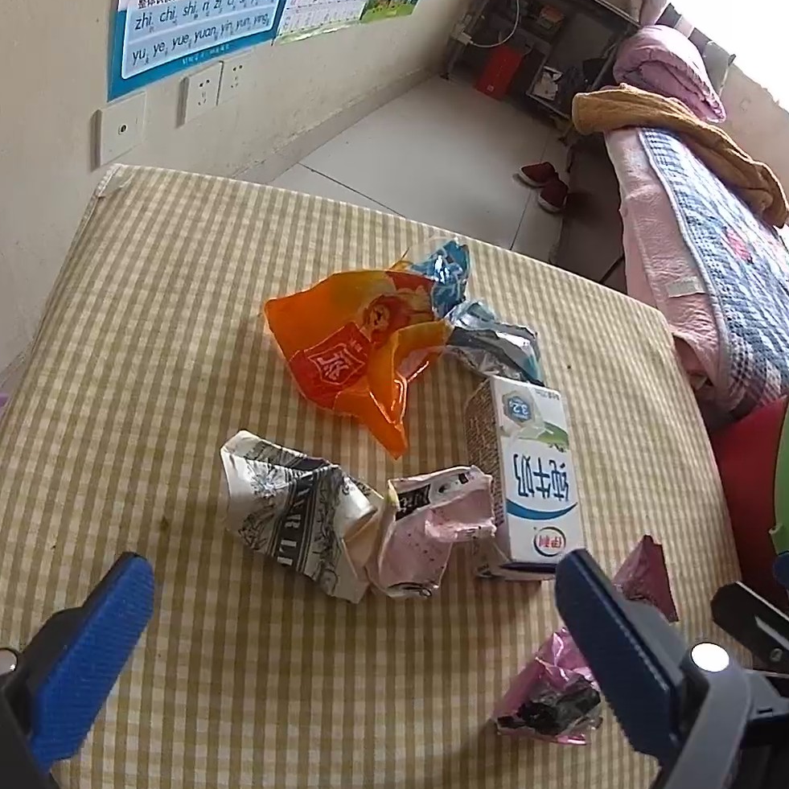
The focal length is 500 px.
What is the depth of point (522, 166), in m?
1.557
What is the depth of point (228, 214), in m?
0.330
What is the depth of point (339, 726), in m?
0.194
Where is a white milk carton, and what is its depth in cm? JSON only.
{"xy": [519, 429], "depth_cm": 26.0}
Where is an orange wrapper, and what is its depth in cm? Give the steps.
Position in the image: (353, 338)
Endpoints: (338, 273), (406, 446)
Size in the image = sqrt((406 - 338)**2 + (446 - 273)**2) = 186 px
Physical size ~ 10.2 cm
Distance = focal length * physical size / size in the image = 500 * 10.2 / 186 = 27.4 cm
